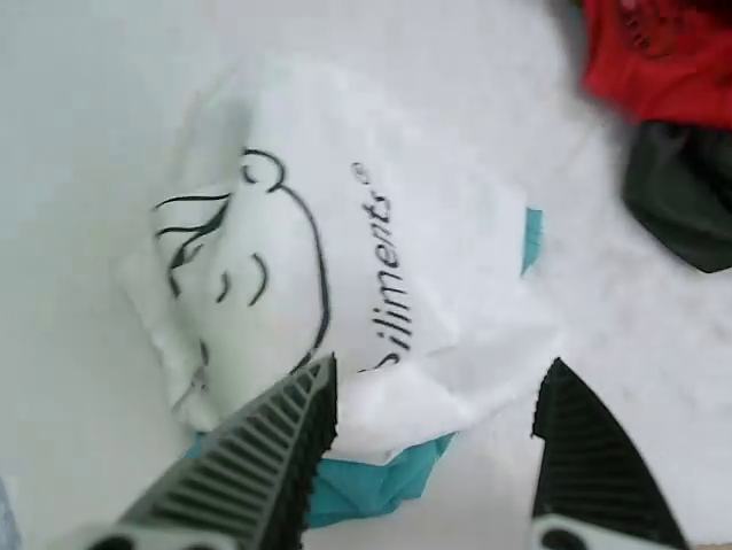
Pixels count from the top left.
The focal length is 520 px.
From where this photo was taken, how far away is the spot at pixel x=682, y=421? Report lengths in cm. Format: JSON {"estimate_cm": 24.9}
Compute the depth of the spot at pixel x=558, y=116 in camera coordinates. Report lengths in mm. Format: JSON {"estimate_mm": 250}
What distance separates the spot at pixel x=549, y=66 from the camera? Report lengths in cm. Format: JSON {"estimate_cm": 24.9}
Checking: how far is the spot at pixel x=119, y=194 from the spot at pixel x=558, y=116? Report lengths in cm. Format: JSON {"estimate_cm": 25.9}
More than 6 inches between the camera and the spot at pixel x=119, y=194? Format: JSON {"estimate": true}
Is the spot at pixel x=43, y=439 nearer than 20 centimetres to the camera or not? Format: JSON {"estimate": false}
